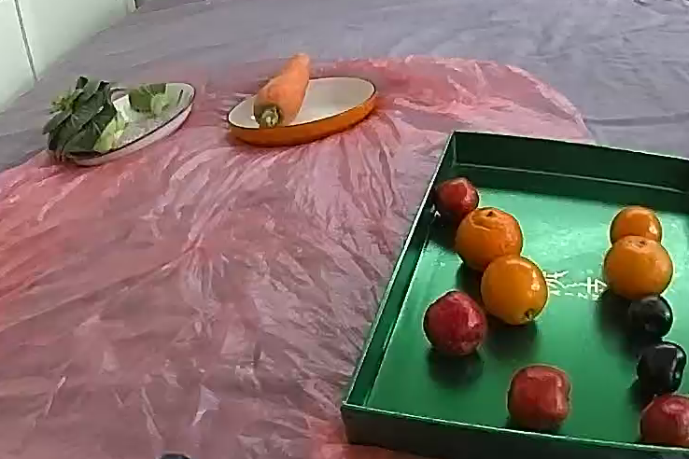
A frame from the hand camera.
What gripper opening do I need for the orange at column 513, row 289?
3.9 centimetres.

What is the depth value of the green tray at column 414, row 398?
30.8 centimetres.

Which has more distance from the camera: the orange-rimmed plate at column 336, row 104 or the red plastic sheet at column 186, row 298?
The orange-rimmed plate.

